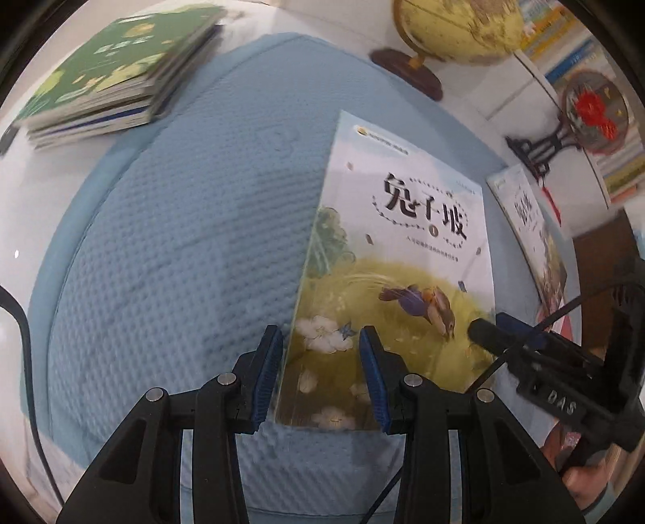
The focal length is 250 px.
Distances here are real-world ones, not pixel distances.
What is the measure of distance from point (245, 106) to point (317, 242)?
0.12 m

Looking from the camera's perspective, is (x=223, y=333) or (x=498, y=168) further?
(x=498, y=168)

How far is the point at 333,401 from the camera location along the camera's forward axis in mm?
116

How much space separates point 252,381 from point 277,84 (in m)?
0.22

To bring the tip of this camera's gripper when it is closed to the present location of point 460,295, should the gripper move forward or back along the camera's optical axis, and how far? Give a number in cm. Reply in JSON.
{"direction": "forward", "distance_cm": 3.7}

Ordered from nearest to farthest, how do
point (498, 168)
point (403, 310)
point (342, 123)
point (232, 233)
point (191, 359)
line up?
point (191, 359), point (232, 233), point (403, 310), point (342, 123), point (498, 168)

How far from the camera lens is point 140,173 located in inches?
4.48

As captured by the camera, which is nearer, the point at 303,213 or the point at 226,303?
the point at 226,303

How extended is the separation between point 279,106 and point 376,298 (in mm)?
160

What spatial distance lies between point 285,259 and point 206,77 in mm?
183

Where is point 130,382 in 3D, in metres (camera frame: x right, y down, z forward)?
(-0.093, 0.056, 0.085)

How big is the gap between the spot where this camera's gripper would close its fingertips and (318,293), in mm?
21

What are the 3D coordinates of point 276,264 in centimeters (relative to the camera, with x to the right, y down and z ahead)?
(-2.3, -0.2, 12.8)

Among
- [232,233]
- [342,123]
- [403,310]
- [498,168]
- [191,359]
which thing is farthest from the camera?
[498,168]

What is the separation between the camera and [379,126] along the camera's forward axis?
0.19m

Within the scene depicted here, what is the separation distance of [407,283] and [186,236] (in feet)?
0.44

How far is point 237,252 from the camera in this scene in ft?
0.40

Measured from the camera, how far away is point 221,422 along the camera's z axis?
54mm

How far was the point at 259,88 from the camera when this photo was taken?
6.43 inches

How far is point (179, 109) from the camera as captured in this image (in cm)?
13.4

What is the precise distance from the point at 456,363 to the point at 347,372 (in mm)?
87

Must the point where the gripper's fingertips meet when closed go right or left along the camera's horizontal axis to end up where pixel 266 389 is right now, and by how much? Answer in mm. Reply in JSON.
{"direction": "left", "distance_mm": 19}

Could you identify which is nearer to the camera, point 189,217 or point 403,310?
point 189,217

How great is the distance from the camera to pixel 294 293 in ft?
0.42

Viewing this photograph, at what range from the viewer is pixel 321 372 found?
0.390 ft

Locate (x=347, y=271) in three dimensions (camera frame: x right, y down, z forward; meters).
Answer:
(0.016, 0.002, 0.141)

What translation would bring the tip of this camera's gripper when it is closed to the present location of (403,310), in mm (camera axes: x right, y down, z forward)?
(51, -9, 14)
